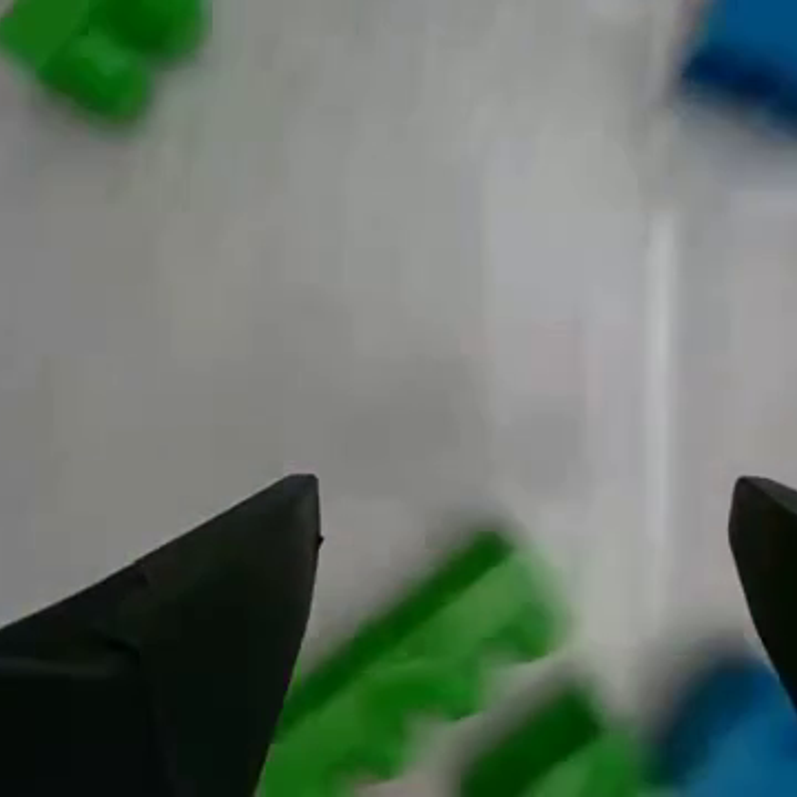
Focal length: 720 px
> What's the range from the camera to the long green block near (415,643)? (in cm)
23.3 cm
> The long green block near (415,643) — how much sideways and how much up or down to line up? (in cm)
2.5 cm left, then 10.1 cm down
